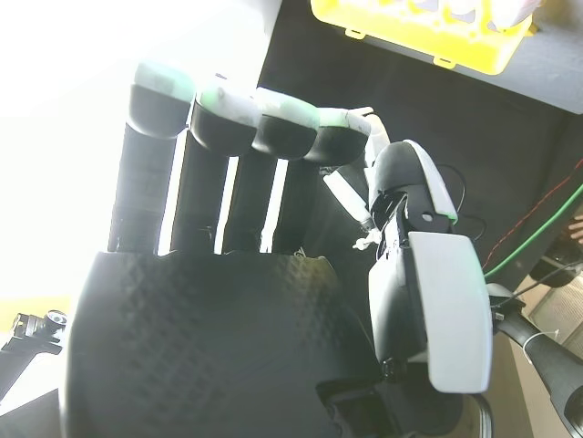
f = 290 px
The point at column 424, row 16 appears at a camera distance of 34 cm.
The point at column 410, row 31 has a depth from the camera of 36 cm.
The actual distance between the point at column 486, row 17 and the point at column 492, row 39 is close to 4 cm.
